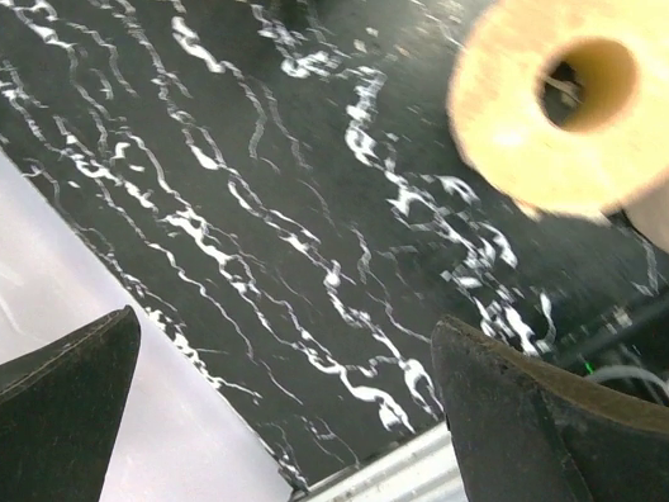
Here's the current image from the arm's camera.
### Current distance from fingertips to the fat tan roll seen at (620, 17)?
about 0.192 m

